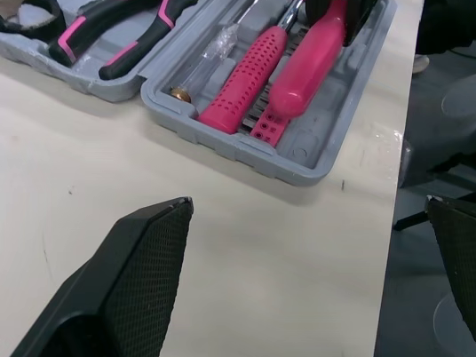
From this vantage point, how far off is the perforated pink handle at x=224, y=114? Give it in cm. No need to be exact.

20

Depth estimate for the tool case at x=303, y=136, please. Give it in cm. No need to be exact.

22

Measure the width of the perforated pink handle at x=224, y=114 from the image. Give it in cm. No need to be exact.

2

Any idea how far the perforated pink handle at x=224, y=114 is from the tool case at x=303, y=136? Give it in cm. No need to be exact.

5

